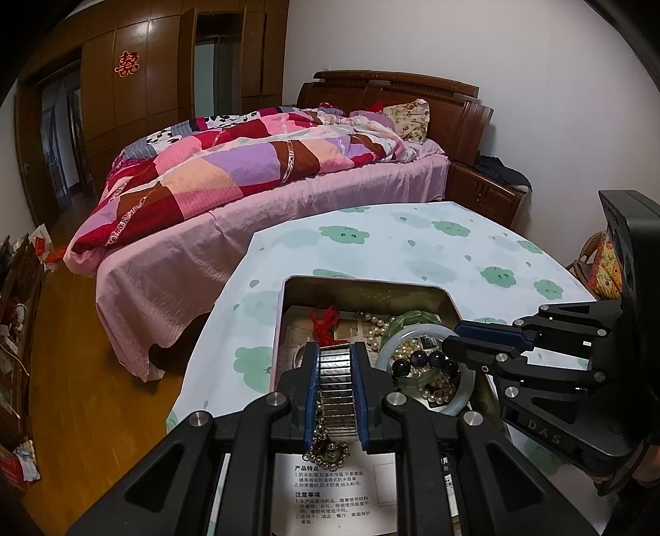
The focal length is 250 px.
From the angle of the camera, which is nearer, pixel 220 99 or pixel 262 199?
pixel 262 199

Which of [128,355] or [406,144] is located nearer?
[128,355]

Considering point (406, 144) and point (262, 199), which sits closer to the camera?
point (262, 199)

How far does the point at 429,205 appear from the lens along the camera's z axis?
0.439m

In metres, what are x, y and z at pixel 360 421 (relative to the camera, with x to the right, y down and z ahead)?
(0.009, 0.045, 0.074)

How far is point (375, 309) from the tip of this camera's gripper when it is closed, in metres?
0.114

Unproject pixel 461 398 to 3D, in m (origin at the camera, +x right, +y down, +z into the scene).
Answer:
(0.093, 0.083, 0.154)

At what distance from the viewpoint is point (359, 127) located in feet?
4.254

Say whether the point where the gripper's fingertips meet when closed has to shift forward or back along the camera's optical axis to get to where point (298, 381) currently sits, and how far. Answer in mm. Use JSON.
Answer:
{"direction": "back", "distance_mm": 42}

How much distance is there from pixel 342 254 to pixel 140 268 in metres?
0.585

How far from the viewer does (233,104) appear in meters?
2.435

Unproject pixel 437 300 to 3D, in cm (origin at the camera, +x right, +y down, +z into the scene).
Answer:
(9.9, 1.5, 22.5)

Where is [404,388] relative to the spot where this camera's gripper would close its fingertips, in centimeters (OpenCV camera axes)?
(5.5, 4.5, 4.8)

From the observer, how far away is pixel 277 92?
266.0cm

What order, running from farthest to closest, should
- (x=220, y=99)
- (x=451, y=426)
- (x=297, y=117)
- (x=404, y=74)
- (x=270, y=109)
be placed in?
(x=220, y=99) → (x=270, y=109) → (x=404, y=74) → (x=297, y=117) → (x=451, y=426)

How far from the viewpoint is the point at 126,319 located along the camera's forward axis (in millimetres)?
557

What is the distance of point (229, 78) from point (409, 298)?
3594mm

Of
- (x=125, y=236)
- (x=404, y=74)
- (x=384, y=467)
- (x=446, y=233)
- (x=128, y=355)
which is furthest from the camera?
(x=404, y=74)

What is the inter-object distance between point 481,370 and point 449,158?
178.4 cm

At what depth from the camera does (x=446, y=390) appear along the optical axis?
0.560 ft

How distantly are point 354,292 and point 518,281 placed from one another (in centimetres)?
27.3

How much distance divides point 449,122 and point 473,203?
0.611 metres

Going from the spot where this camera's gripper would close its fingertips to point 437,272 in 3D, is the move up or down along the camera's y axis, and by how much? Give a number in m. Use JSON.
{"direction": "up", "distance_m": 0.050}

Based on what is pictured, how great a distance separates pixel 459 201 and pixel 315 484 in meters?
1.745

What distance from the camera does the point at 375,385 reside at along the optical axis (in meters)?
0.087

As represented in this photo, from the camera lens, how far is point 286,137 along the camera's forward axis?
0.961 m

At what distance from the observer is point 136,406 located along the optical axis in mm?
639
